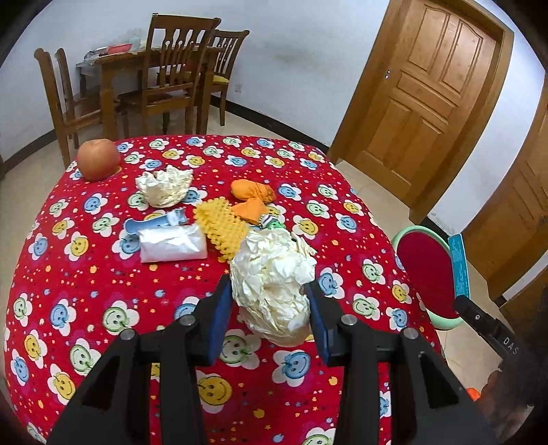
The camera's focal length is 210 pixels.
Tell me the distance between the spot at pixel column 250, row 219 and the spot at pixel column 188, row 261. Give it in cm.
8.8
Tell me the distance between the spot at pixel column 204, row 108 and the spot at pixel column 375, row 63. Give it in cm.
129.0
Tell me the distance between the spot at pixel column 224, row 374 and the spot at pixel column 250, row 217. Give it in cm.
17.3
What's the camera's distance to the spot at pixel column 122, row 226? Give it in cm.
20.5
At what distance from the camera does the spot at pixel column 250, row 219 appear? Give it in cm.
25.0
